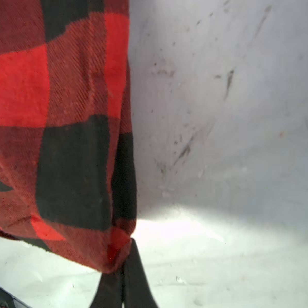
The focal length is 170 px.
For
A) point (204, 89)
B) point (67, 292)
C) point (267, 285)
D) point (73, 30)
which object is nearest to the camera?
point (73, 30)

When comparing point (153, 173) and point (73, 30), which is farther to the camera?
point (153, 173)

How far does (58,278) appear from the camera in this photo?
0.20 m

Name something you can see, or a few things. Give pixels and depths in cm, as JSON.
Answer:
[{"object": "fabric", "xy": [42, 112], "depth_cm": 7.7}]

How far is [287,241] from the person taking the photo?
0.346 ft

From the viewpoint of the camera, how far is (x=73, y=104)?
0.243ft

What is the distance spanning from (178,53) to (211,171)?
2.46 inches

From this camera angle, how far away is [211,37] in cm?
8.7

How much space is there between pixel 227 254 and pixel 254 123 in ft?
0.25

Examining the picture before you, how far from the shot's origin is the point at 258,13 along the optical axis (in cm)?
8.1

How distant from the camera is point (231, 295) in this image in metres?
0.13

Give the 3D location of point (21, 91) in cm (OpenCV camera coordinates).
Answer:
(-7.0, -3.1, 7.9)

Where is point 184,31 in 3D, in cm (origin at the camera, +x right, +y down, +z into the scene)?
(1.4, -5.7, 8.9)

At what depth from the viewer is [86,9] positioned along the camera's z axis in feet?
0.23

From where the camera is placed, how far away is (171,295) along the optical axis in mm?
143

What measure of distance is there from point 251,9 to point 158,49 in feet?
0.13

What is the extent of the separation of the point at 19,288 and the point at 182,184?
0.34 meters

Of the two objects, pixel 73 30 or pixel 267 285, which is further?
pixel 267 285
